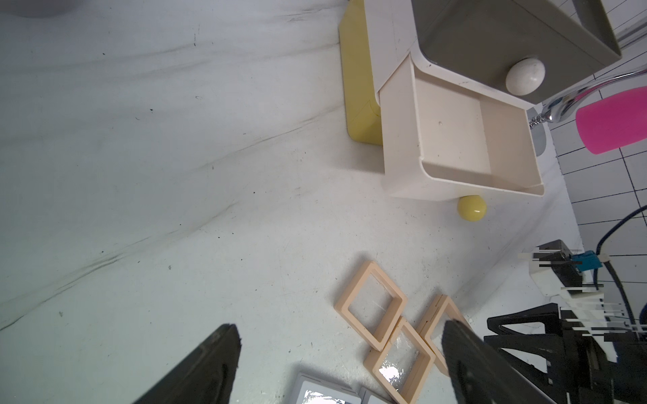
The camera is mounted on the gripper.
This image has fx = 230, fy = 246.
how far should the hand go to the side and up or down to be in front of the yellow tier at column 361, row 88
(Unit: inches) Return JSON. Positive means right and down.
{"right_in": 1.4, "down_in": -3.2}
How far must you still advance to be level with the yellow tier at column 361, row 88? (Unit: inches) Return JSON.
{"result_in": 10.3}
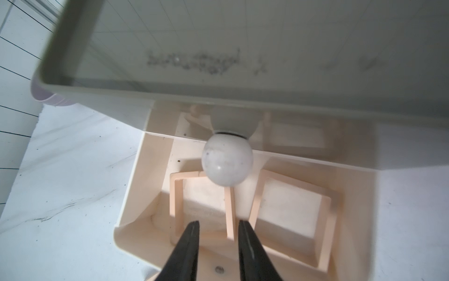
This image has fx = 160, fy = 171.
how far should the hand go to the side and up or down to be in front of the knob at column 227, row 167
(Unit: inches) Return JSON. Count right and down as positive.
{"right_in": 0.1, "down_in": -1.7}
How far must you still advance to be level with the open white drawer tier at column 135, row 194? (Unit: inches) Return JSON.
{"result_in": 2.3}
